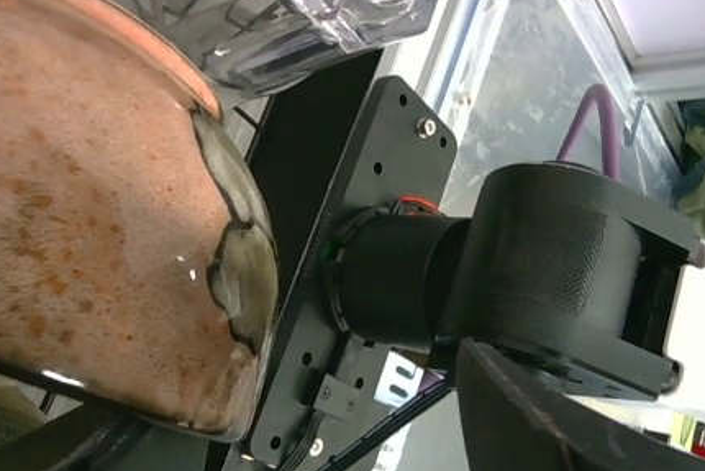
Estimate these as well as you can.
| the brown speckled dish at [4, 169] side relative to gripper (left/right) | left |
